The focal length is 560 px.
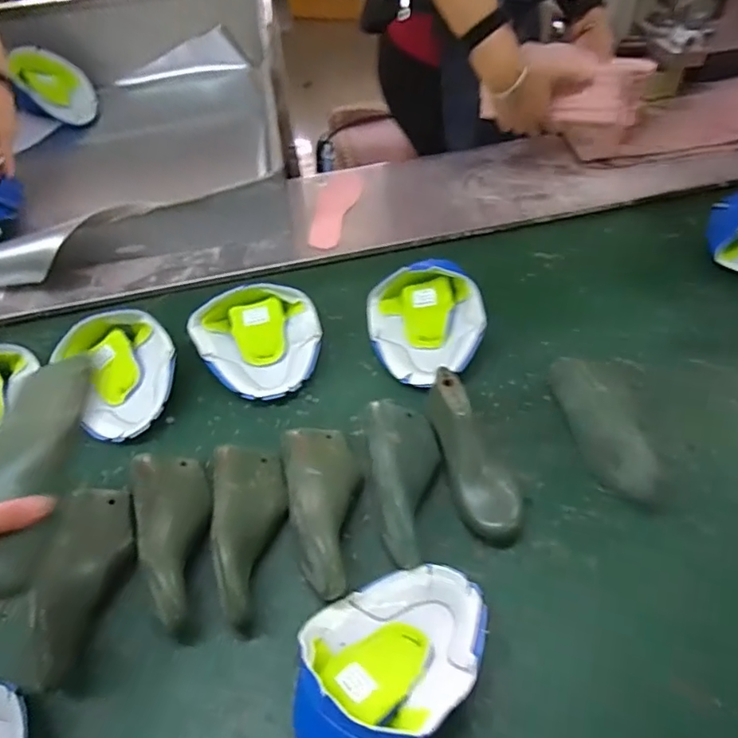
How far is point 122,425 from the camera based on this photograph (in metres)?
0.718

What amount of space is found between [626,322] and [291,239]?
1.760ft

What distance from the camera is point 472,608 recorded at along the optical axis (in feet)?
1.668

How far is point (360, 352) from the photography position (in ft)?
2.559

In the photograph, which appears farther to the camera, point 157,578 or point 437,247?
point 437,247

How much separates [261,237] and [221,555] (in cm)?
55.6

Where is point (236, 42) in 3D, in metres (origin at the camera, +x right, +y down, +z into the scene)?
(-0.308, -0.759, 1.295)

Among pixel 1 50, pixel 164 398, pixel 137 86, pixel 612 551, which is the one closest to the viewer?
pixel 612 551

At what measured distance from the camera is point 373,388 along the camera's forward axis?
0.742 m

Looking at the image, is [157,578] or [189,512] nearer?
[157,578]

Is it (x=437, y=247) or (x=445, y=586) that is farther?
(x=437, y=247)

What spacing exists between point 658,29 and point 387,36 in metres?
0.523

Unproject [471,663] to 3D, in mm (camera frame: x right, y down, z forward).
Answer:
(85, 244, 461)

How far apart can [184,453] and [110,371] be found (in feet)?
0.530

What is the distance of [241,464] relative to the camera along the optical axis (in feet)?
2.030

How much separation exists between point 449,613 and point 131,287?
671 millimetres

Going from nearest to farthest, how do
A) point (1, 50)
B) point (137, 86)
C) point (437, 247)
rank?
point (437, 247) → point (1, 50) → point (137, 86)

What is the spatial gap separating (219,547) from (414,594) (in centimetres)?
19.9

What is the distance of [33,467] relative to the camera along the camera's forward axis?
1.428 feet

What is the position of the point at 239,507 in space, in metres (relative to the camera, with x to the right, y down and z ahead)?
(-0.134, 0.143, 0.577)

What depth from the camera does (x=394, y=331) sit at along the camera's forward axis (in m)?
0.794

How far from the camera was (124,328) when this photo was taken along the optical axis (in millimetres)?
773

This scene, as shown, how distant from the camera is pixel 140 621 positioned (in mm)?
554
